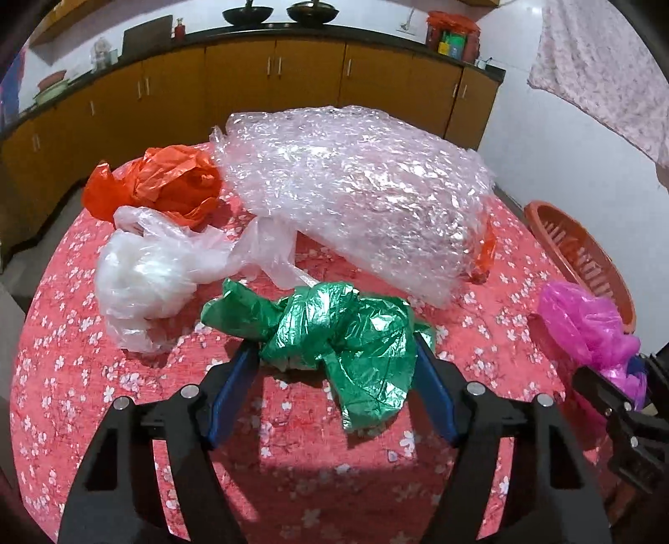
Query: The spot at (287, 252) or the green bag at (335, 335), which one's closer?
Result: green bag at (335, 335)
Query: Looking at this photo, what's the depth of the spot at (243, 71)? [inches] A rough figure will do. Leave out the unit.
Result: 39
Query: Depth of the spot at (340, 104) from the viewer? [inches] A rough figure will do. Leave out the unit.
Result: 50
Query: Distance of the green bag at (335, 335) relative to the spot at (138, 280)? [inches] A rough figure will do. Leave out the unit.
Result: 4
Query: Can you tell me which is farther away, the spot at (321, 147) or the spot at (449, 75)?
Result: spot at (449, 75)
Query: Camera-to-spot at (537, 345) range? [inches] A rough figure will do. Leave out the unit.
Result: 6
